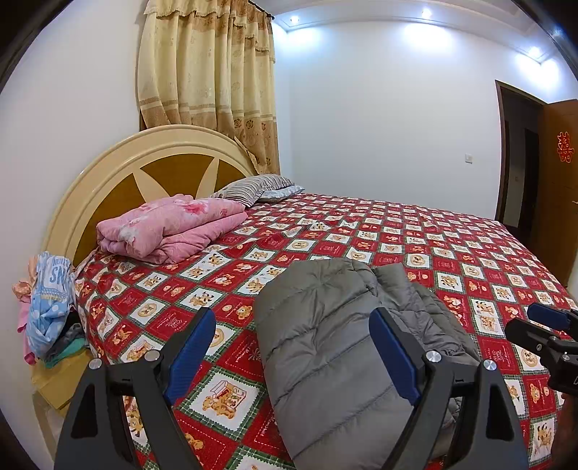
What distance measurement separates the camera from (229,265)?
61.7 centimetres

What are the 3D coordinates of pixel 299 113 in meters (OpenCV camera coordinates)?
(0.092, -1.537, 2.191)

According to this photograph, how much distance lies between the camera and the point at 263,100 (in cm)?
169.4

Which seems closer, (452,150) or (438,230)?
(438,230)

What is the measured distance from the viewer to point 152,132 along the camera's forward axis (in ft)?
3.015

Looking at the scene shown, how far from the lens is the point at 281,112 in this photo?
205.8 centimetres

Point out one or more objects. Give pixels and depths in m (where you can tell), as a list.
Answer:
- cream headboard [143, 170]: 0.943 m
- striped pillow [253, 188]: 1.353 m
- door [557, 203]
- folded pink quilt [169, 227]: 0.628 m
- grey puffer jacket [324, 347]: 0.235 m
- bed [451, 253]: 0.617 m

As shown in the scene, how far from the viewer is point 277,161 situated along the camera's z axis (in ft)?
6.808

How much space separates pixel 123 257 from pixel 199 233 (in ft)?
1.114

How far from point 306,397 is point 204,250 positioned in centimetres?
63.8

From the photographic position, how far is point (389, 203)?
4.464 feet

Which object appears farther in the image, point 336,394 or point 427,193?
point 427,193

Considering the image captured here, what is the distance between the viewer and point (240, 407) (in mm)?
228

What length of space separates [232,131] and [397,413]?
5.868 feet

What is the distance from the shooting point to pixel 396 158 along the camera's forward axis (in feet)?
6.334

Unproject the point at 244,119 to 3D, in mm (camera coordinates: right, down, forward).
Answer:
(-392, -1087, 1611)

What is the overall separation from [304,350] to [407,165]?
2.243 m

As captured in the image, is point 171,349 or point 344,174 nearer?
point 171,349
